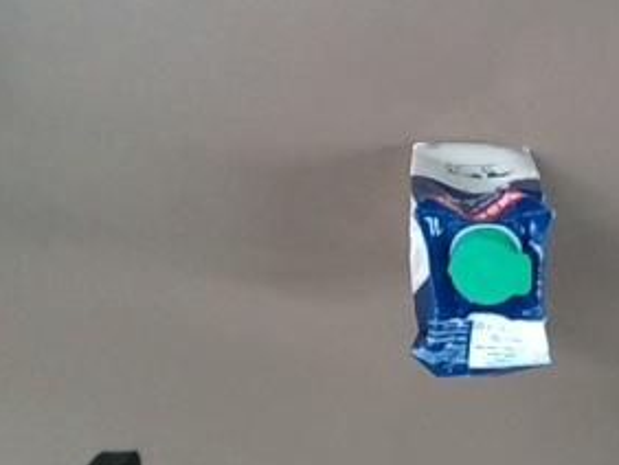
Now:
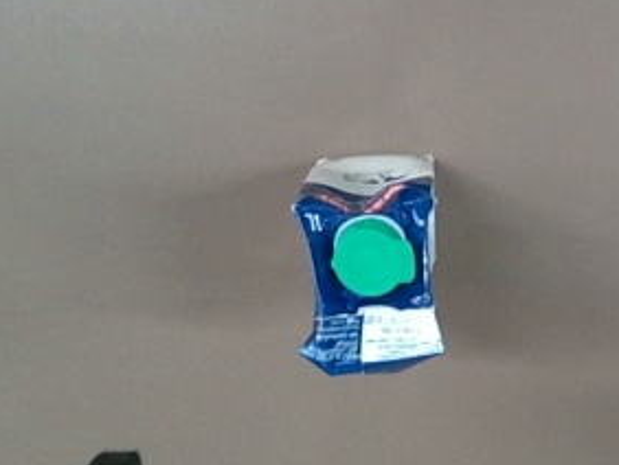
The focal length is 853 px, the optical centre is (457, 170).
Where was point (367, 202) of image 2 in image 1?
[479, 205]
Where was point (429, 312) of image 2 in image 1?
[539, 325]
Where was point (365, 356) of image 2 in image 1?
[473, 361]
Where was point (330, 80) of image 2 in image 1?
[433, 63]
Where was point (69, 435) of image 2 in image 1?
[154, 386]
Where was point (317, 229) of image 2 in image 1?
[435, 233]
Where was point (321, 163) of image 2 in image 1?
[419, 148]
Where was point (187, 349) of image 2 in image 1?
[272, 315]
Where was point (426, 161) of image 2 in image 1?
[525, 155]
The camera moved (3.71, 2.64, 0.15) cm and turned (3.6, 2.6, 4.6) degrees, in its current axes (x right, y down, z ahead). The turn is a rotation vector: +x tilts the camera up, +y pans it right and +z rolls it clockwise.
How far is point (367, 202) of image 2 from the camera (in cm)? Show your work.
In image 1: (479, 205)
Lens distortion: small
Without the rotation = (479, 205) rotated by (-3.6, -2.6, -4.6) degrees = (445, 259)
Shift in x = 445 - 367 = 78 px
Pixels from centre = 445 - 457 = -12 px
Depth = (focal length * move right - pixels from centre * move ahead) / shift = (853 * 3.71 - (-12) * 0.15) / 78 = (3164.63 - (-1.8)) / 78 = 3166.43 / 78 = 40.6 cm
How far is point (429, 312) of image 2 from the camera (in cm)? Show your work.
In image 1: (539, 325)
Lens distortion: small
Without the rotation = (539, 325) rotated by (-3.6, -2.6, -4.6) degrees = (515, 375)
Shift in x = 515 - 429 = 86 px
Pixels from centre = 515 - 457 = 58 px
Depth = (focal length * move right - pixels from centre * move ahead) / shift = (853 * 3.71 - 58 * 0.15) / 86 = (3164.63 - 8.7) / 86 = 3155.93 / 86 = 36.7 cm
